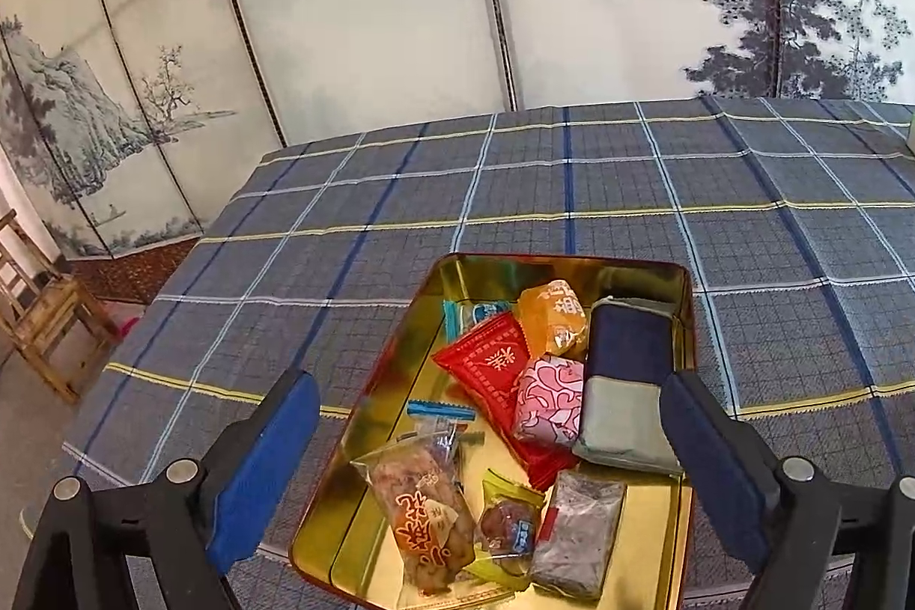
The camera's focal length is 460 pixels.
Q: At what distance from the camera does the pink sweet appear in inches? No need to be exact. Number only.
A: 9
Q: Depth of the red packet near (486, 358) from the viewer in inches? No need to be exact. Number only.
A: 11
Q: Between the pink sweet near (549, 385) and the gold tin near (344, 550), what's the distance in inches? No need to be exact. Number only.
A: 6
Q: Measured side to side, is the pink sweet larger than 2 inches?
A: No.
